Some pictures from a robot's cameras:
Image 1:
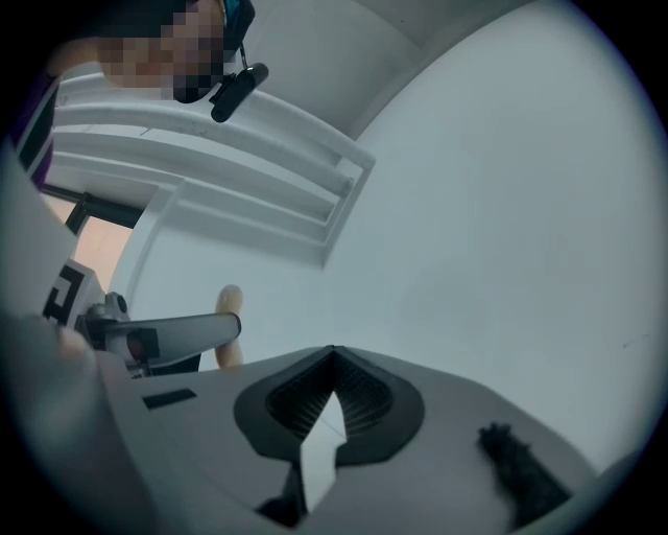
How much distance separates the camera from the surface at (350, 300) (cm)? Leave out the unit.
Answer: 65.7
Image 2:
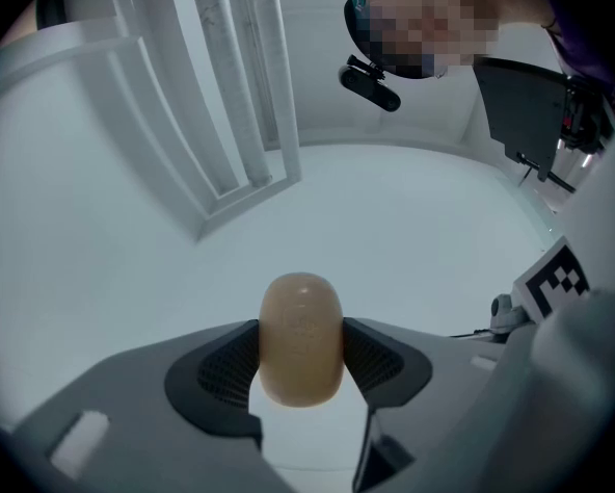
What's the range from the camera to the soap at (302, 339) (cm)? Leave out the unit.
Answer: 8.2
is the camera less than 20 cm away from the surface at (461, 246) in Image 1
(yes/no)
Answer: No
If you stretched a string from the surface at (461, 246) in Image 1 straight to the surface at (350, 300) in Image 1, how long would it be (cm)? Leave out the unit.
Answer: 45.7
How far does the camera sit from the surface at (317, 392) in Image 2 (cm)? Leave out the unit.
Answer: 7.9
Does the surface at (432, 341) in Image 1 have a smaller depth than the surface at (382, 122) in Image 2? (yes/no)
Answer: Yes
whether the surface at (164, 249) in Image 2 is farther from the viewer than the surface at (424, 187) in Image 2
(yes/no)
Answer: No
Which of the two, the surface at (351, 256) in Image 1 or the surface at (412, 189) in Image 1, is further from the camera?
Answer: surface at (351, 256) in Image 1
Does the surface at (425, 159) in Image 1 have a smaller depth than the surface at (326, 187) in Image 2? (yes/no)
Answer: Yes
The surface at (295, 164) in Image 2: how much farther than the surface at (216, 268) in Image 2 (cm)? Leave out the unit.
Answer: 18.5
